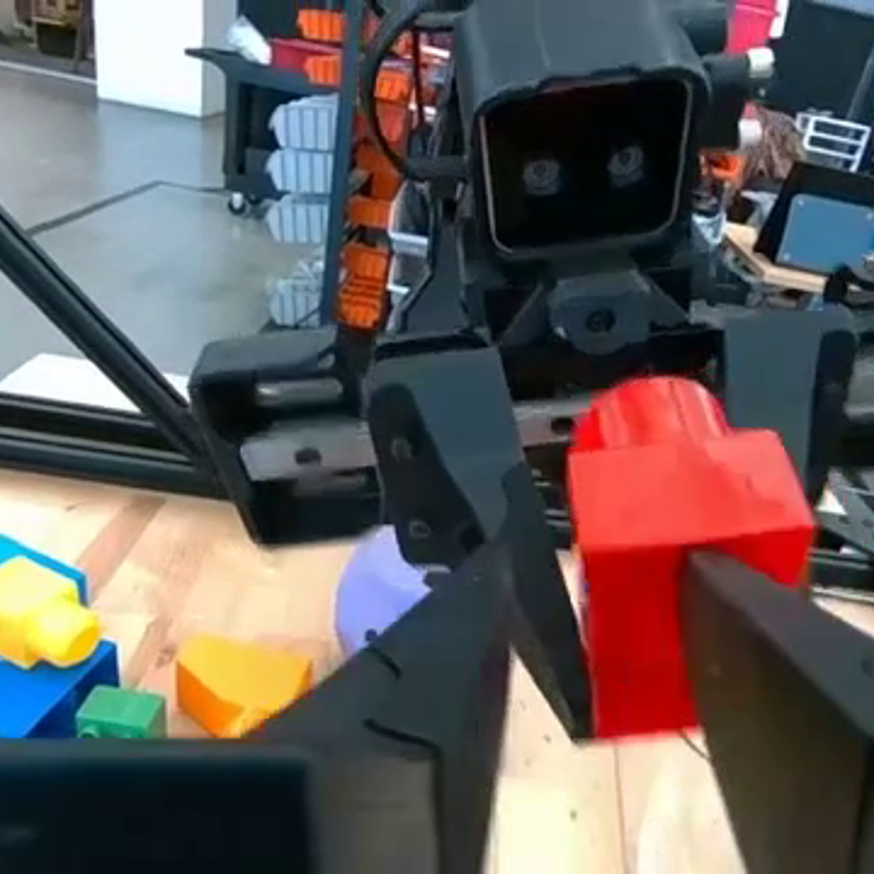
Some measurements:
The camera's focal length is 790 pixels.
In a straight line, how far is the green brick from the fingertips?

0.314 m

